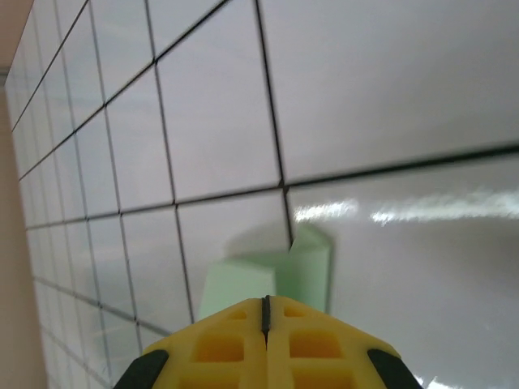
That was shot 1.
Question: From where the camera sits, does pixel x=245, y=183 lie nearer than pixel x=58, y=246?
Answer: yes

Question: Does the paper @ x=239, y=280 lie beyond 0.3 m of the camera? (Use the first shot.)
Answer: no

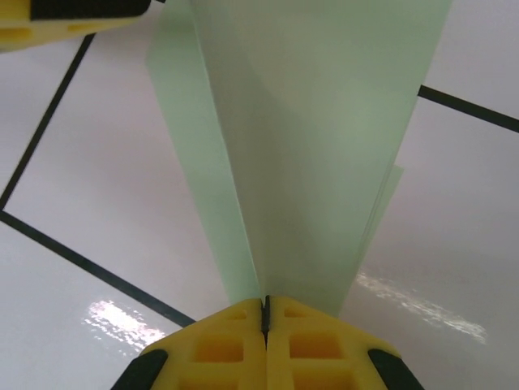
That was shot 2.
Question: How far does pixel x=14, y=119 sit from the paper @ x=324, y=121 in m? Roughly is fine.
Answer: 0.12 m

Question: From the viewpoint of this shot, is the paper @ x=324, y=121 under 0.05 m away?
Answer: no

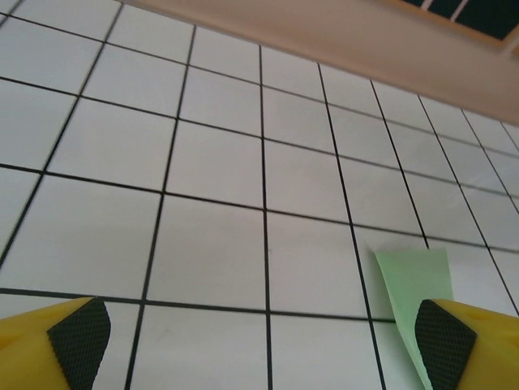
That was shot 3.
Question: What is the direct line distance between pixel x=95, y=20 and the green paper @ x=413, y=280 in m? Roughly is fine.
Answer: 0.48 m

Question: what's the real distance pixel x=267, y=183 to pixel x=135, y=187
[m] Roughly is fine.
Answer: 0.13 m

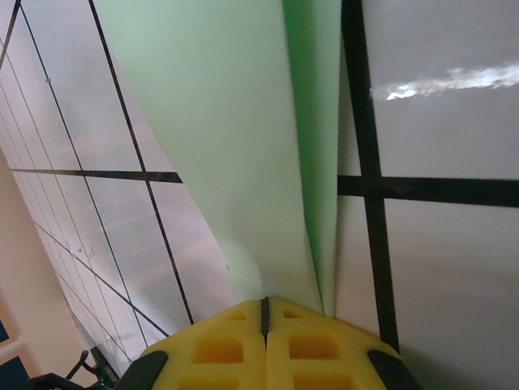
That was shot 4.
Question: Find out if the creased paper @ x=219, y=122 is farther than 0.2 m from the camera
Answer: no

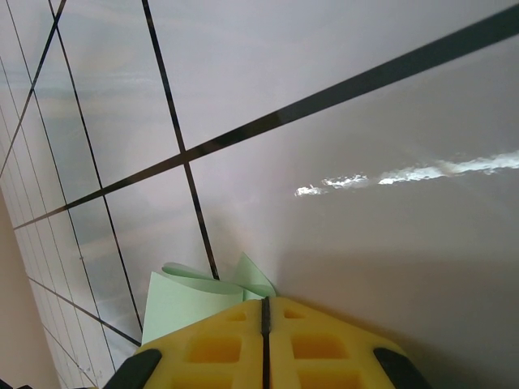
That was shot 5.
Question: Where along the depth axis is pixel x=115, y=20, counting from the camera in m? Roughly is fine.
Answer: 0.13 m

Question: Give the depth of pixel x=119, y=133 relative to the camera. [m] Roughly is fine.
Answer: 0.15 m

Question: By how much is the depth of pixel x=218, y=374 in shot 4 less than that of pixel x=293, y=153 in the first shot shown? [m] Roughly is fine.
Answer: 0.09 m

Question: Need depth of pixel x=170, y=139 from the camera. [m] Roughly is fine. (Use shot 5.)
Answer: 0.12 m

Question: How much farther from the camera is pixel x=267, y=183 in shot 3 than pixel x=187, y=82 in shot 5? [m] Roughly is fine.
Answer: 0.24 m

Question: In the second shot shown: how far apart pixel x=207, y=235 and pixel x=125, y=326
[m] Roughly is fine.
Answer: 0.04 m

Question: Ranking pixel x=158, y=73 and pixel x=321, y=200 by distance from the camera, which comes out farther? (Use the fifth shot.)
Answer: pixel x=158, y=73

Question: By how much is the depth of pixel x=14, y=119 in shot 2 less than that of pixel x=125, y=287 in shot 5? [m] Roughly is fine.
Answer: 0.08 m

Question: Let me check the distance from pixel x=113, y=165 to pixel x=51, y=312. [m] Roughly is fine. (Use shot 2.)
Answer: 0.06 m

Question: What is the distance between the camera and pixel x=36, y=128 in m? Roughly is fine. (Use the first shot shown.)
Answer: 0.49 m

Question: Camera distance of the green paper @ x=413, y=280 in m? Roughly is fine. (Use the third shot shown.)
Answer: 0.33 m

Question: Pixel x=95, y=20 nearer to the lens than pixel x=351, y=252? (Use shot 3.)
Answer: no

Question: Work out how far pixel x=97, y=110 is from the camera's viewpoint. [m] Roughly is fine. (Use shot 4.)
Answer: 0.15 m

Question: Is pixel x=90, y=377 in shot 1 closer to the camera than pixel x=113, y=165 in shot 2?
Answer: no

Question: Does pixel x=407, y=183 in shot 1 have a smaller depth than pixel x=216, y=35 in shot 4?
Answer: no

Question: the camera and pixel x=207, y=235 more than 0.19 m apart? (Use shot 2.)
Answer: no

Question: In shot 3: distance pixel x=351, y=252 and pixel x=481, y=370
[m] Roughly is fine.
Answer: 0.27 m

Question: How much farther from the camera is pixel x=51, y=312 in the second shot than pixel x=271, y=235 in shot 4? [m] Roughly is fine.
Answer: 0.03 m

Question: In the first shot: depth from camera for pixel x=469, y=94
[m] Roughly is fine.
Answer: 0.09 m

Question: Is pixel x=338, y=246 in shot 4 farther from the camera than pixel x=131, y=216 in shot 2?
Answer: no

